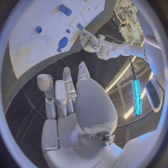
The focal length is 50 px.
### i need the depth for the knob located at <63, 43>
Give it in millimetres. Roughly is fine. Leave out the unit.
199

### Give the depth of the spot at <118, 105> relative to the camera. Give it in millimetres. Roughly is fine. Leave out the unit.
2062

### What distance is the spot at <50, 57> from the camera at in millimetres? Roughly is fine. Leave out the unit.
224

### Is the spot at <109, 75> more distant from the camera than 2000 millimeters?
no

